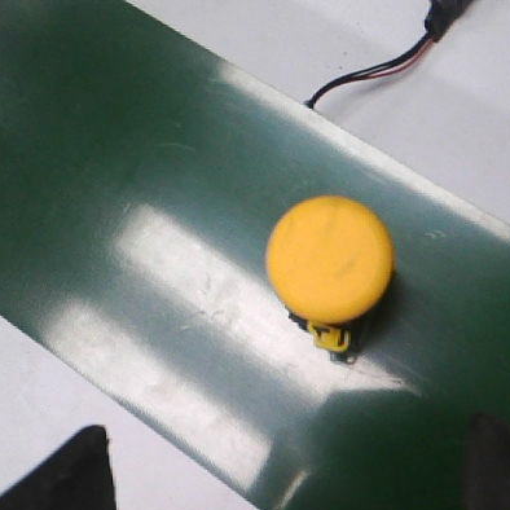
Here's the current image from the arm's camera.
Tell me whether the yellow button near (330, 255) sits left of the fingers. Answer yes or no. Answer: no
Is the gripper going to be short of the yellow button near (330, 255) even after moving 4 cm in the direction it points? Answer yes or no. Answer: yes
